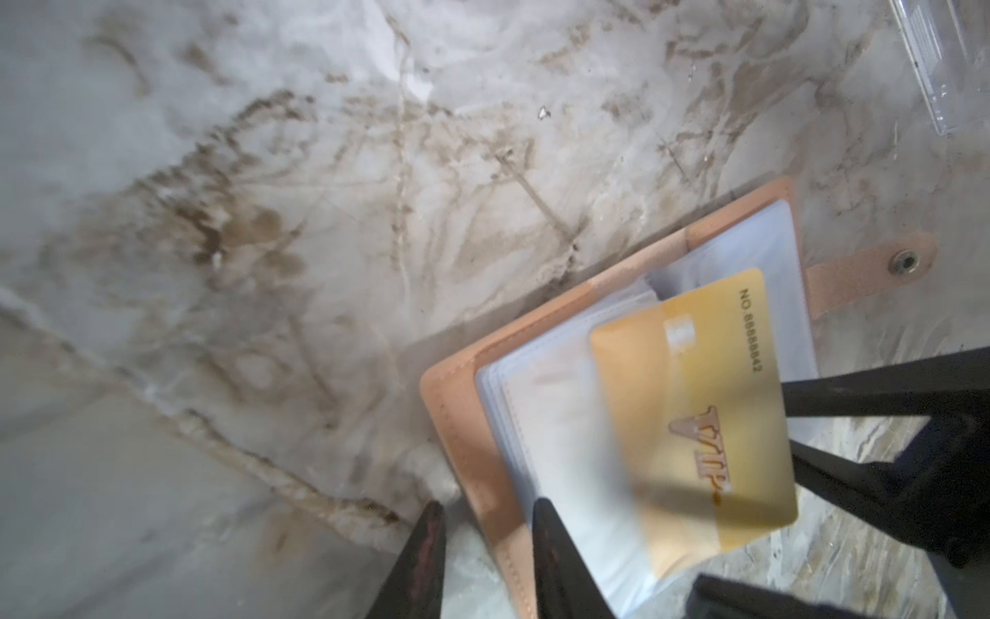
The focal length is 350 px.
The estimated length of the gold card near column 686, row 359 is 8 centimeters.
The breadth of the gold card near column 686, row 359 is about 5 centimeters.
